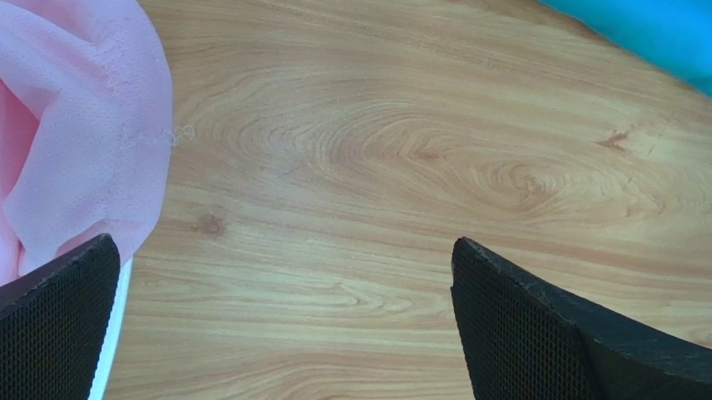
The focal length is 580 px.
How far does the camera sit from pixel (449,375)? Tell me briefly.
About 15.2 in.
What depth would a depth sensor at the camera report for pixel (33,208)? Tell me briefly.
Around 6.5 in.
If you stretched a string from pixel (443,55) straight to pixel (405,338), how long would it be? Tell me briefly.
Somewhere around 6.7 in.
